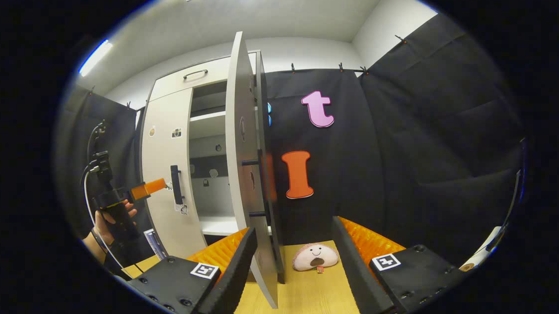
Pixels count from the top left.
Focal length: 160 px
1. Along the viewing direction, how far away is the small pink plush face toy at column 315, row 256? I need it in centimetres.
35.7
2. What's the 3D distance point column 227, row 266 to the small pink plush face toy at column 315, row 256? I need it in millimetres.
393
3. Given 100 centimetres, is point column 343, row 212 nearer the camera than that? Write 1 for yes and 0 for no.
1
